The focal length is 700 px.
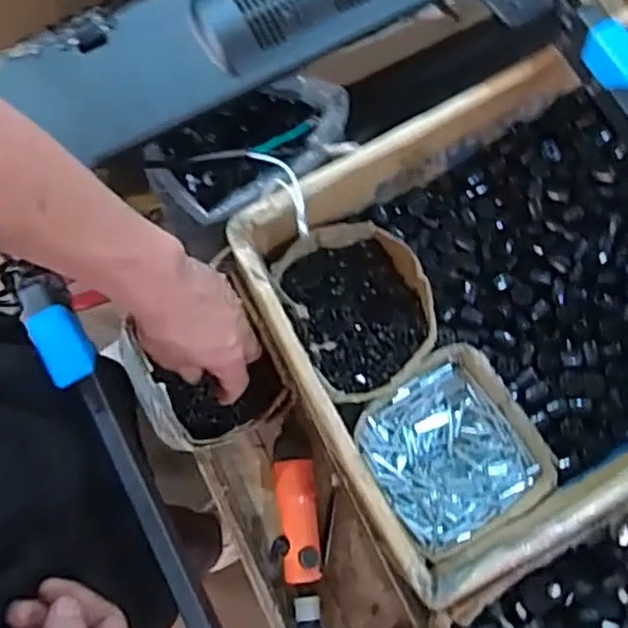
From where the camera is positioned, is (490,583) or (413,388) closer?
(490,583)

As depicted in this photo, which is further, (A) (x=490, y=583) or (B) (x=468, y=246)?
(B) (x=468, y=246)

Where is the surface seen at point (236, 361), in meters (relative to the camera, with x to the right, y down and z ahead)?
(-0.063, 0.037, 0.587)

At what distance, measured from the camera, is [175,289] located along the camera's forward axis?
0.510 meters

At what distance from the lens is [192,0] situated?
571 millimetres

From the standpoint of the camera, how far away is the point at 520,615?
634mm

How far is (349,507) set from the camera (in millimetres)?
762

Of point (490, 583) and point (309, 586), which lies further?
point (309, 586)

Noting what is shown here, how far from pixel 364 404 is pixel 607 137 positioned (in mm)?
376

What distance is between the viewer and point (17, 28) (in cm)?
65.2

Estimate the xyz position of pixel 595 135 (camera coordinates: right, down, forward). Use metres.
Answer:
(0.295, -0.189, 0.711)

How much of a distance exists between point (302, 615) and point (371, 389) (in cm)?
23.1

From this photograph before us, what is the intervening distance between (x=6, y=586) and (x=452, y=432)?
1.305 feet

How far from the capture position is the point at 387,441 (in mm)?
677

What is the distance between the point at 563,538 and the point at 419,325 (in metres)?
0.229

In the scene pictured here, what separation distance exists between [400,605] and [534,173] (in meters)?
0.471

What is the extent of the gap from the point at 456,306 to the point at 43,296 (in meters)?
0.405

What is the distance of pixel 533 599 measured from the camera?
0.638m

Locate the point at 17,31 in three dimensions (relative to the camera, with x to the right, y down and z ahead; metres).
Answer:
(-0.281, -0.270, 0.655)

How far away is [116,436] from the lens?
0.511m

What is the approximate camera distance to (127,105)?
55.0 centimetres
